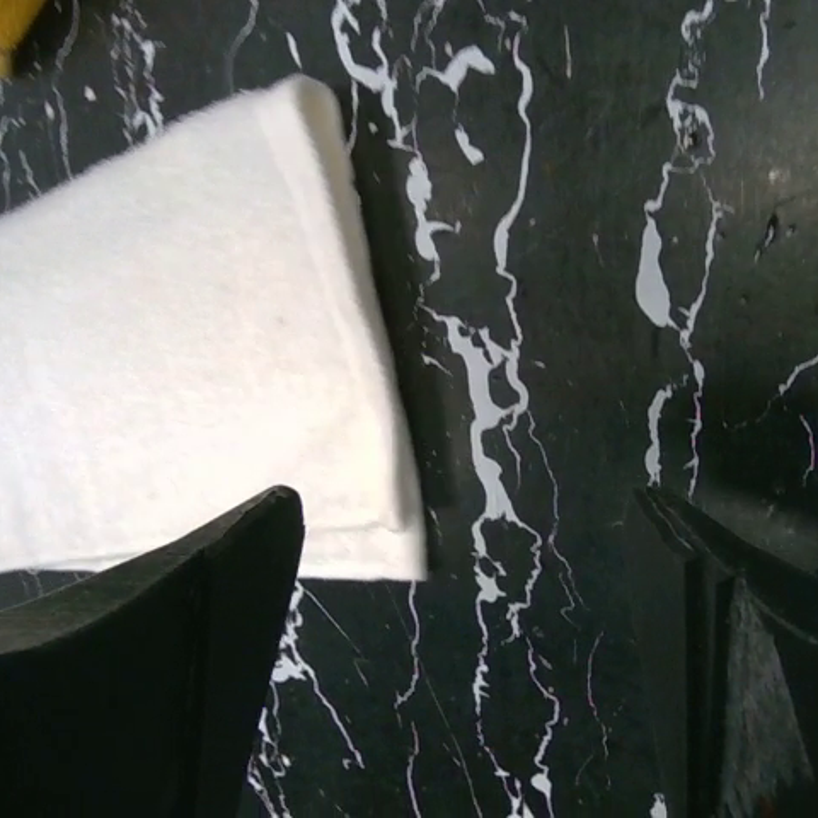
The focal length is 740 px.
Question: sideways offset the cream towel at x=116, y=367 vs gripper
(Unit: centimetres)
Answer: 14.1 cm to the left

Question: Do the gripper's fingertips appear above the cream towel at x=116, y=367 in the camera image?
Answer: no

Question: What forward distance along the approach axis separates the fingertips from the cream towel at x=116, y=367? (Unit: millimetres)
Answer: about 120 mm

